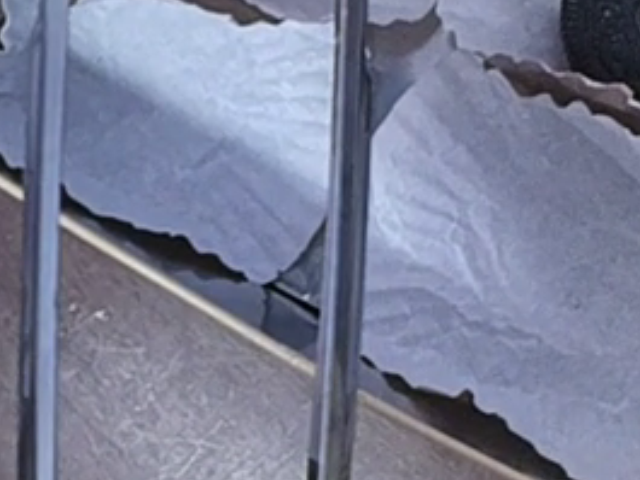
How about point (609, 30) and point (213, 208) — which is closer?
point (609, 30)

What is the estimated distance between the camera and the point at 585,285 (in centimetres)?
15.9

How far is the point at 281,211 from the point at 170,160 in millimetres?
28

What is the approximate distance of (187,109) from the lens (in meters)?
0.180

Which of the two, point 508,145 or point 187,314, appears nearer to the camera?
point 508,145

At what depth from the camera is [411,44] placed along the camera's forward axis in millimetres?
166

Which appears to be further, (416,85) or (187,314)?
(187,314)

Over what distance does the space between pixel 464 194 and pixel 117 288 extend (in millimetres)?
85

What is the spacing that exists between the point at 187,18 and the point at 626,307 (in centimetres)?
11.2

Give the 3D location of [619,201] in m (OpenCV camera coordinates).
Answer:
(0.058, -0.007, 0.152)

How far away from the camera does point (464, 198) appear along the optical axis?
0.535ft

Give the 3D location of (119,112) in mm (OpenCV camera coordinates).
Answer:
(-46, -29, 182)

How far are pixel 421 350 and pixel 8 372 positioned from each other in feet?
0.354

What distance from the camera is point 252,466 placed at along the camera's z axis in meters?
0.184

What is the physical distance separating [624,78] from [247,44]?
8.0 centimetres

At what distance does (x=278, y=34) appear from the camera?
171 millimetres

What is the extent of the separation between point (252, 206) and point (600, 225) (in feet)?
0.239

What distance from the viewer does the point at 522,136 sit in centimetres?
15.9

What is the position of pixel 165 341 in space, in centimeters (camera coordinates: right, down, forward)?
(-3.6, 2.4, 18.9)

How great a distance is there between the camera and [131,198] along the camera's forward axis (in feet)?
0.588

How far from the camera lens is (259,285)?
0.175 meters
